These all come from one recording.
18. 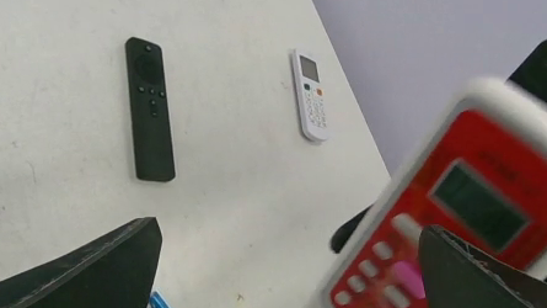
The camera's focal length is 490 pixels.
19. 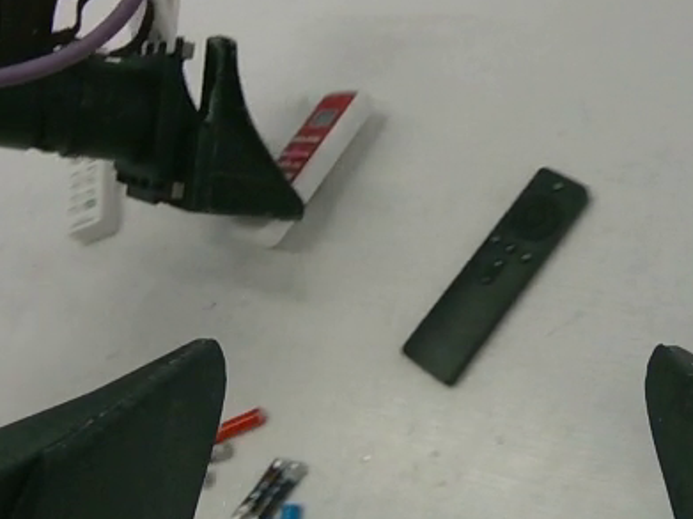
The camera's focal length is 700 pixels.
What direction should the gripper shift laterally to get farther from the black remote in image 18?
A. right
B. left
A. right
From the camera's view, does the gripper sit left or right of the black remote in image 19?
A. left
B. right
A. left
